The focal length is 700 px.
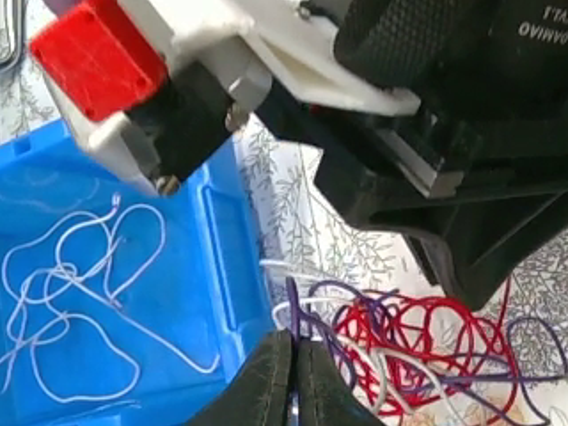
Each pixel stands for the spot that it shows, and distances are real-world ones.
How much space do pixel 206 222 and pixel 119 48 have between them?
0.237m

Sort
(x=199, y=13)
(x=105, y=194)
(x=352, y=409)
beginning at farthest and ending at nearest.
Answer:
1. (x=105, y=194)
2. (x=199, y=13)
3. (x=352, y=409)

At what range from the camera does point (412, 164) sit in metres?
0.165

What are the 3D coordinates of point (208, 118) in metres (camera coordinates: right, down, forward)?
(-0.015, -0.019, 0.144)

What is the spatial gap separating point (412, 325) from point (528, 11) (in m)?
0.223

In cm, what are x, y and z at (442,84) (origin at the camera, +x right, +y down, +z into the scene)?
(3.8, -3.0, 16.8)

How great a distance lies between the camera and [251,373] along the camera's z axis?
0.378 feet

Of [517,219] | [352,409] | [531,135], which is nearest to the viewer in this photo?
[352,409]

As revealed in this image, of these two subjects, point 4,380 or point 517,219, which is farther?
point 4,380

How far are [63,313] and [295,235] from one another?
17.6cm

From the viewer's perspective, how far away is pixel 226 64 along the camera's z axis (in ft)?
0.478

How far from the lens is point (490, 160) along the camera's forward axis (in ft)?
0.576

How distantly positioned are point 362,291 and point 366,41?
23.7cm

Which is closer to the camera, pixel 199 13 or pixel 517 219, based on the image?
pixel 199 13

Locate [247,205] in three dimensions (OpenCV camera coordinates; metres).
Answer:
(-0.020, -0.004, 0.388)

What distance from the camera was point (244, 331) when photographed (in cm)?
34.7

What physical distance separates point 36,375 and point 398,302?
0.848ft

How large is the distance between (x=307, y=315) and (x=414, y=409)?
7.8 centimetres

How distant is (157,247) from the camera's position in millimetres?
433

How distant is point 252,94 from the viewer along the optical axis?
0.513ft

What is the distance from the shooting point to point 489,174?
17.8 centimetres

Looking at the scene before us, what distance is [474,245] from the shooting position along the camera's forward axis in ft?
0.738

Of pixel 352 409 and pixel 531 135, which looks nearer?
pixel 352 409
